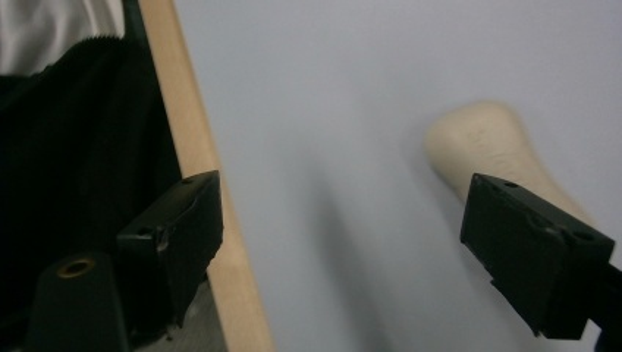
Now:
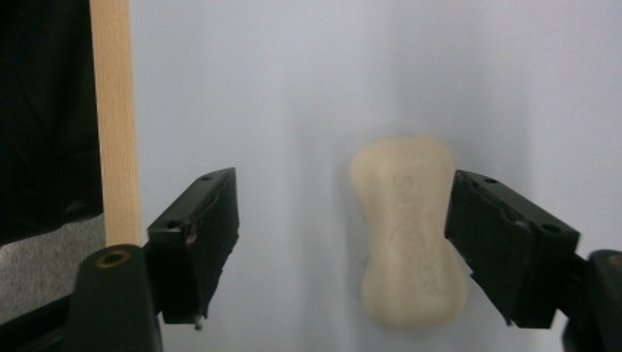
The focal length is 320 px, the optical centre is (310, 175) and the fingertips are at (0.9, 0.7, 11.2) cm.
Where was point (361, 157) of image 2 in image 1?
[432, 133]
